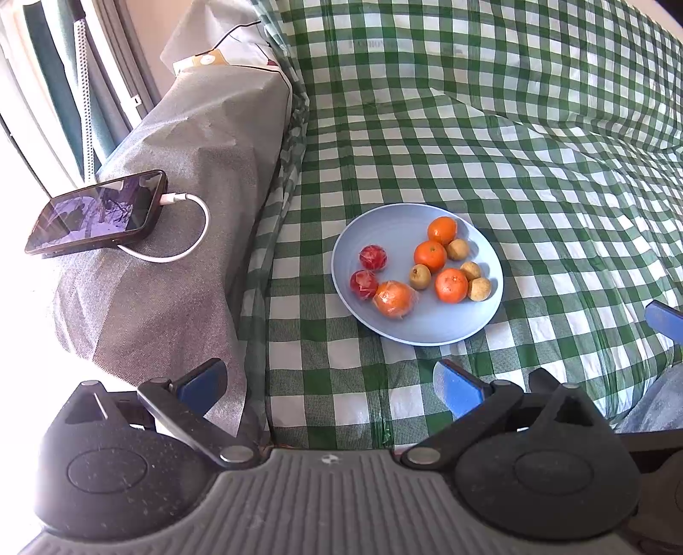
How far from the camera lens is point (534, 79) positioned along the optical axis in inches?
19.00

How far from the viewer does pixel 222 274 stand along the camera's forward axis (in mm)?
253

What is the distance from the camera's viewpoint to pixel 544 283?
339mm

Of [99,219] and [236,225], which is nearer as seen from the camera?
[99,219]

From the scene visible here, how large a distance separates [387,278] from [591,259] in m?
0.320

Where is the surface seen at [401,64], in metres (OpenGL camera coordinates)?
(0.138, 0.445, -0.519)

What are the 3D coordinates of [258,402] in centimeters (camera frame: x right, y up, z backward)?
(-6.9, -10.9, -27.5)

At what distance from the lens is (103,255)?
0.669ft

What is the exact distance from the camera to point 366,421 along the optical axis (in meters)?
0.276

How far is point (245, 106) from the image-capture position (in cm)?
35.6

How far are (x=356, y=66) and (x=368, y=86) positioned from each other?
0.049 meters

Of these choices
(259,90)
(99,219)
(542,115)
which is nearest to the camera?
(99,219)

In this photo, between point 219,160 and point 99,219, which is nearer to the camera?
point 99,219

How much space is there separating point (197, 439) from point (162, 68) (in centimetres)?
105.6

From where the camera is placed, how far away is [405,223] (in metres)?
0.391

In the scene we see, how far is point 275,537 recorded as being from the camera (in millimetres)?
38

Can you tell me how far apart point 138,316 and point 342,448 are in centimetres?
20.9

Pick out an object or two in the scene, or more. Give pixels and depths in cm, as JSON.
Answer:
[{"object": "grey covered armrest", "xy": [170, 239], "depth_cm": 22.7}, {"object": "phone", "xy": [96, 212], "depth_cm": 21.2}, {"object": "light blue plate", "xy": [427, 333], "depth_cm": 31.0}]
